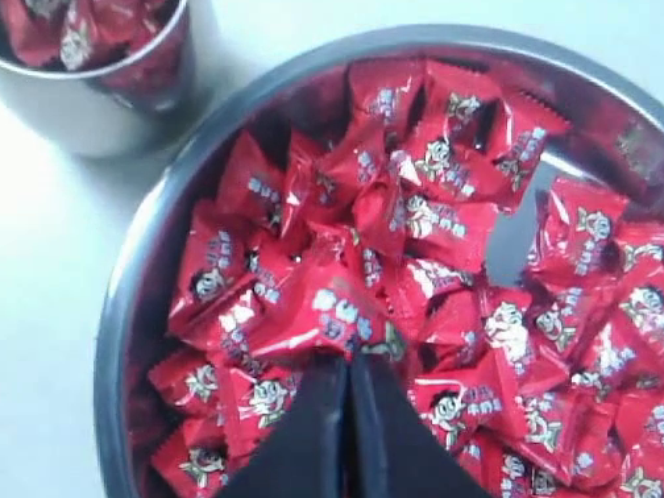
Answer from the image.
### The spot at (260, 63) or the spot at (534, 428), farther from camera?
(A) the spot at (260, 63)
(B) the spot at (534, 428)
A

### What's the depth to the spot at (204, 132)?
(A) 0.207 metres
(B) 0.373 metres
A

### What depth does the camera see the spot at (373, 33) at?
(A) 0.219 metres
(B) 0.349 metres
A

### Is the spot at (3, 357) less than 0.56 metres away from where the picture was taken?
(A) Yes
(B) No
A

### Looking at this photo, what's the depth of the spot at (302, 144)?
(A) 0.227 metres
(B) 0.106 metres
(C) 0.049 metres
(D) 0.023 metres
A

